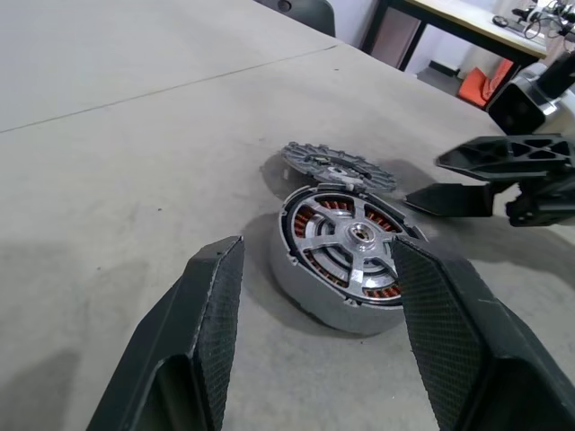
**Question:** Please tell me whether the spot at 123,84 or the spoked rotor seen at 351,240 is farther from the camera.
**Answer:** The spot at 123,84

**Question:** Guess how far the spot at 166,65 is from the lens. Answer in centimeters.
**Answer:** 30 centimeters

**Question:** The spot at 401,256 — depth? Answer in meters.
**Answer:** 0.10 meters

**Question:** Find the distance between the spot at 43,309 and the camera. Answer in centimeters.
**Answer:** 13 centimeters

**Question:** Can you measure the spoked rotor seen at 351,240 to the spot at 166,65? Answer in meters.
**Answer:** 0.24 meters

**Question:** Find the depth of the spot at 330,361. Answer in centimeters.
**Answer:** 14 centimeters

